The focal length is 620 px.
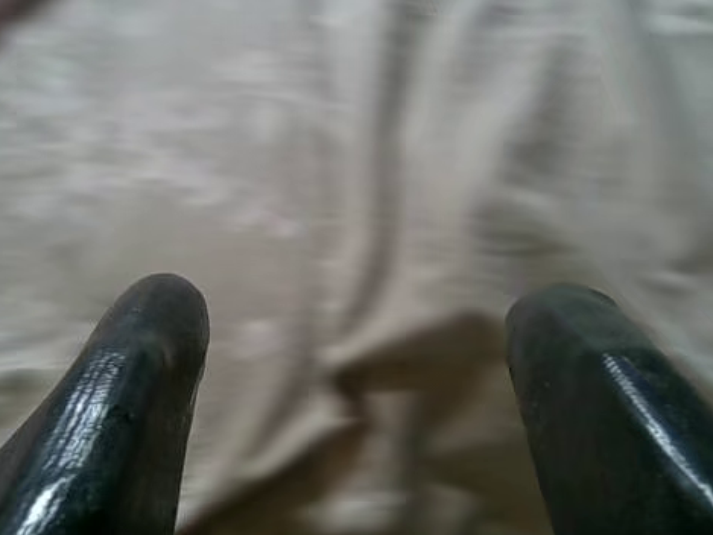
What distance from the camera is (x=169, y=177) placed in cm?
35.1

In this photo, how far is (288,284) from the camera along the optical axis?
0.987ft

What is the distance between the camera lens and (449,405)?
266 mm

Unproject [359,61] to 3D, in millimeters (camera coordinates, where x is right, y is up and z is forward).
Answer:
(1, 125, 374)

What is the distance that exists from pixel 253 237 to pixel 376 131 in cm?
9.1

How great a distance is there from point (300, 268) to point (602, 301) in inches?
8.73

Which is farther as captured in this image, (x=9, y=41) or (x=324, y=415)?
(x=9, y=41)

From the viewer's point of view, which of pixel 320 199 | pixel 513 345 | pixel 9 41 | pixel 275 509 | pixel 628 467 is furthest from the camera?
pixel 9 41

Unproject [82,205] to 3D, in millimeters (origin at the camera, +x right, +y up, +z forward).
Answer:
(-163, 37, 352)

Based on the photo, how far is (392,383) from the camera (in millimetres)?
268

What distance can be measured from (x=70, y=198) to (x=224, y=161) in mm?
98

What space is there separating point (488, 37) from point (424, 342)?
204 millimetres

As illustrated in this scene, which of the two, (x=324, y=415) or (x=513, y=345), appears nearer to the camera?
(x=513, y=345)

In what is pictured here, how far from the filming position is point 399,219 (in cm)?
30.7

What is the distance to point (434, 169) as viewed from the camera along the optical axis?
321mm

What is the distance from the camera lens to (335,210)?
0.32 metres

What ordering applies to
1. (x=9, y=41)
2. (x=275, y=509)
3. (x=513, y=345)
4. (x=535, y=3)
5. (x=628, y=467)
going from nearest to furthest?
1. (x=628, y=467)
2. (x=513, y=345)
3. (x=275, y=509)
4. (x=535, y=3)
5. (x=9, y=41)

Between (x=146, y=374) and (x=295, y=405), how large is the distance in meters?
0.21

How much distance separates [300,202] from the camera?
32.5 centimetres

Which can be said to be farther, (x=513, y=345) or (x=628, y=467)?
(x=513, y=345)

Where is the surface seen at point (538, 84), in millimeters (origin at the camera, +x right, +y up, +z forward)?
(99, 100, 344)

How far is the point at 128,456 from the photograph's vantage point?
0.06m

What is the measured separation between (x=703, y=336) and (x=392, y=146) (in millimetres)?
172
